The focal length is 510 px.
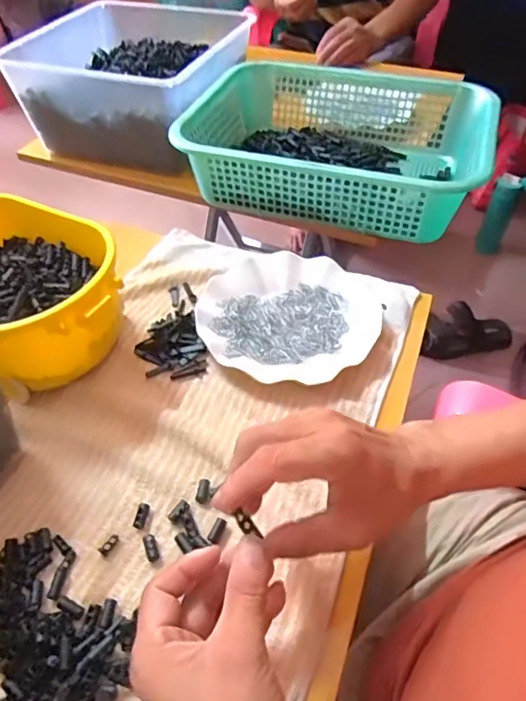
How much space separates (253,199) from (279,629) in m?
0.507

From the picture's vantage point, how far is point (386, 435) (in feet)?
1.073

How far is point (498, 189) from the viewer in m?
1.357

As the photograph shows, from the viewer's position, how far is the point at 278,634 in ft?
1.138

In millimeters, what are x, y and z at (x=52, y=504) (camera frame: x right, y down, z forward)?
(-167, 122, 403)

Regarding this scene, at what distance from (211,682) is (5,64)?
2.637ft

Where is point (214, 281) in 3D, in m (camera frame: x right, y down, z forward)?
(-0.053, -0.075, 0.561)

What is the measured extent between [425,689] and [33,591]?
0.264 meters

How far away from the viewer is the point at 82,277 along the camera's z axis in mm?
507

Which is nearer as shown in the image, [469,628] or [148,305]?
[469,628]

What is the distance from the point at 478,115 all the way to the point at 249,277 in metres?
0.445

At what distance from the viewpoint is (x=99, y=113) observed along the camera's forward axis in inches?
28.67

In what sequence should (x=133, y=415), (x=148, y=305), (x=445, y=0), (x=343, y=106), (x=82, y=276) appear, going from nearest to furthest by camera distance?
(x=133, y=415) < (x=82, y=276) < (x=148, y=305) < (x=343, y=106) < (x=445, y=0)

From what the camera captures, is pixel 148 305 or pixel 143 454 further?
pixel 148 305

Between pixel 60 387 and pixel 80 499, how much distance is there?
0.398ft

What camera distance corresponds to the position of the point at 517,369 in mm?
1205

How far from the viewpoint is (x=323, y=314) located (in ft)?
1.769

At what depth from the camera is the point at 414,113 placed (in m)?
0.778

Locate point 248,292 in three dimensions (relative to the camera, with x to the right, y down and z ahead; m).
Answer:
(-0.016, -0.063, 0.568)

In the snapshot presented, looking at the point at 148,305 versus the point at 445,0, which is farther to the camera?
the point at 445,0

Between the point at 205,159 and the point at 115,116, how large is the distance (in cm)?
19.1

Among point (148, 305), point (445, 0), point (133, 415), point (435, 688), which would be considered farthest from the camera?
point (445, 0)

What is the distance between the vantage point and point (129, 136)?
0.764 meters
